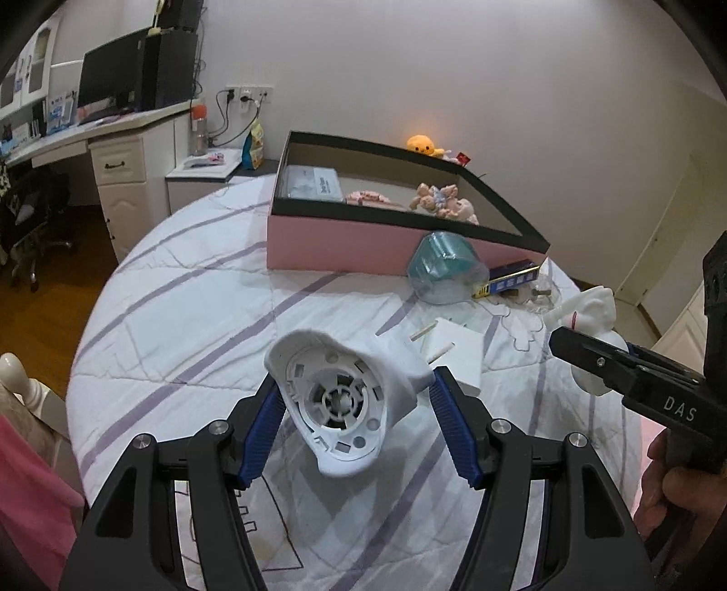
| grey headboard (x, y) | no grey headboard in this image |
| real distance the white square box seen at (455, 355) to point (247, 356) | 12.1 cm |
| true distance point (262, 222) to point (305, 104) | 120.6 cm |
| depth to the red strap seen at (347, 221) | no red strap visible |
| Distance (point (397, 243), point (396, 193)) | 19.2 cm |
